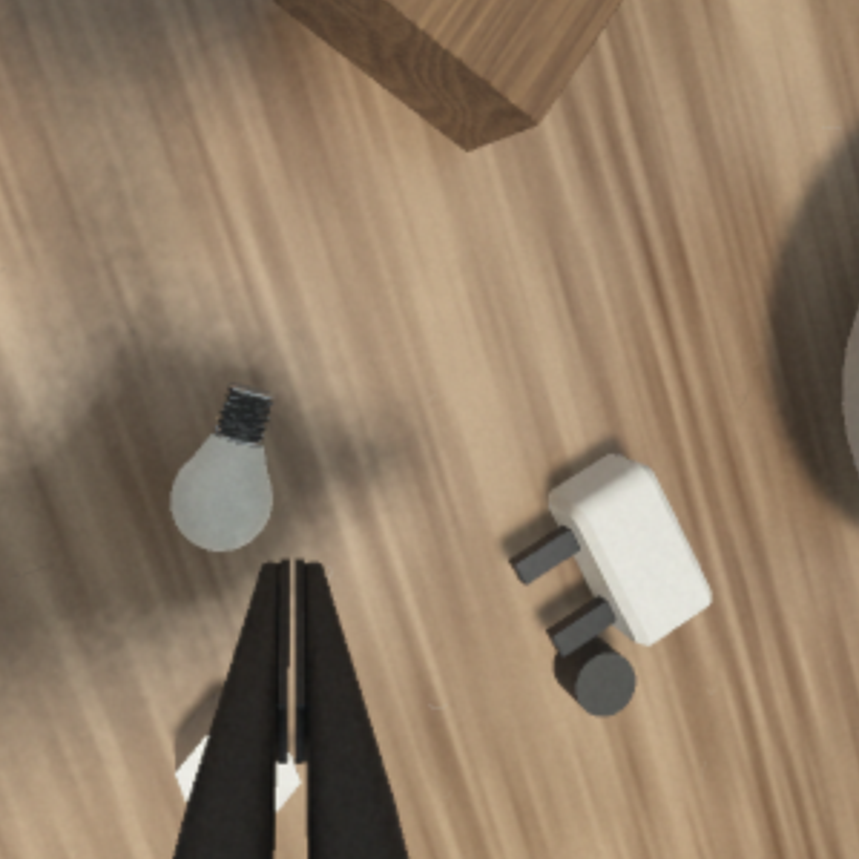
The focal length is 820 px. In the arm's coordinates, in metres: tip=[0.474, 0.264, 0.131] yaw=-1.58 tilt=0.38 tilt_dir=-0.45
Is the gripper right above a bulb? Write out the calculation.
Bulb: pixel (228, 475)
Where the gripper would land: (262, 516)
Error right in the image ≈ -0.007 m
Error up in the image ≈ 0.010 m
Image right, in the arm's axes = (cos(yaw), sin(yaw)) = (cos(-1.58), sin(-1.58)) = (-0.009, -1.000)
Image up, in the arm's axes = (-sin(yaw), cos(yaw)) = (1.000, -0.009)
Move = error right · image right + error up · image up = -0.007 · (-0.009, -1.000) + 0.010 · (1.000, -0.009) = (0.010, 0.007) m
Target = tip + move = (0.474, 0.264) + (0.010, 0.007) = (0.484, 0.271) m
Length of the move = √(0.010² + 0.007²) = 0.012 m
Lined up (within 0.02 m)? 0.012 < 0.02, so yes
